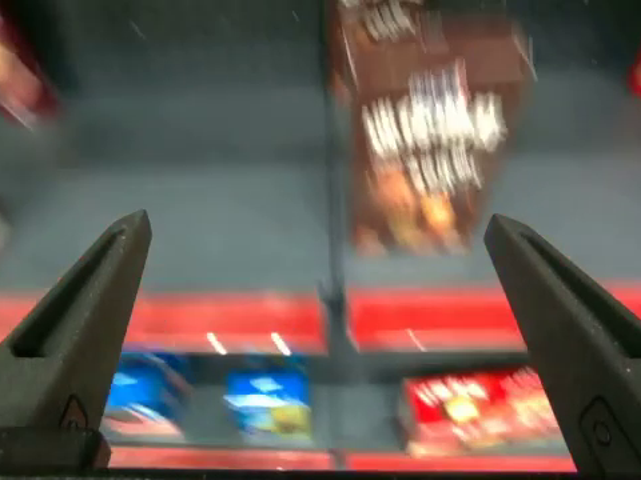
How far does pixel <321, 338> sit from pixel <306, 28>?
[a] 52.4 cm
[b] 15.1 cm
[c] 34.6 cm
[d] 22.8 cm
c
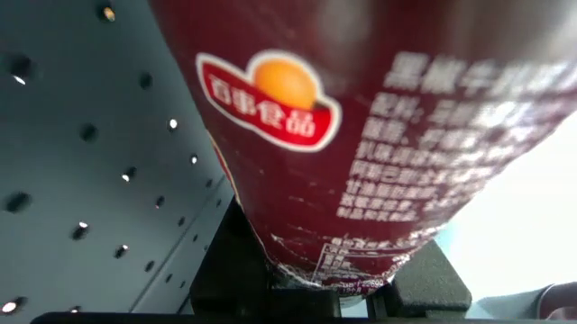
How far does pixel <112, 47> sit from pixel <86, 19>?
1.0 cm
